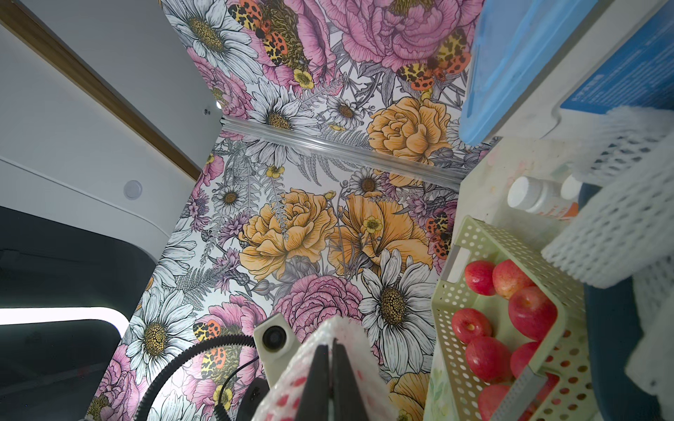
Q1. Measure the straight-line distance from the spot at 609,368 to the spot at 467,114. I need it in m.
A1. 0.253

Q2. What distance is the spot at 534,57 from the camera at (m)?
A2. 0.185

Q3. What's the distance to the spot at 570,14 from the camera position (m)?
A3. 0.157

